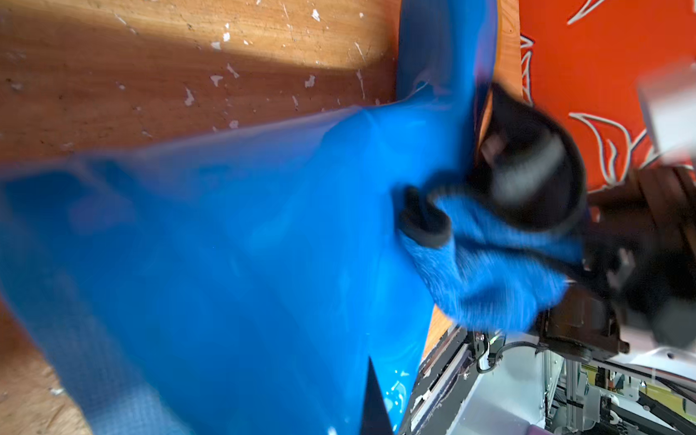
### What distance is there between point 50,36 and the fuzzy blue cloth located at 486,267 in m? Roughly is fine. Reply in plain English.
Going straight from point 50,36 to the fuzzy blue cloth located at 486,267 covers 0.25 meters.

### Can you tell how far the fuzzy blue cloth located at 486,267 is from the camera in m? Roughly is fine. Reply in plain English.
The estimated depth of the fuzzy blue cloth located at 486,267 from the camera is 0.19 meters.

### Is point 524,320 less than 0.1 meters out from the lens? (Y/N)
N

### Depth to point 50,36, please. In m, please. Roughly is fine. Reply in plain English.
The camera is separated from point 50,36 by 0.11 meters.

### How far off is point 380,412 from whoever took this picture in m? Roughly is fine. Reply in plain English.
From where the picture was taken, point 380,412 is about 0.07 meters away.

### Depth check: is point 63,410 in front of point 655,416 from the camera's point of view? (Y/N)
Y

### How far back from the lens is point 491,287 in m? Roughly is fine. Reply in plain English.
Along the camera's viewing axis, point 491,287 is 0.20 meters out.

### Give the depth of point 582,63 relative to the camera. In m, please. Roughly is fine. Reply in plain English.
The estimated depth of point 582,63 from the camera is 0.53 meters.

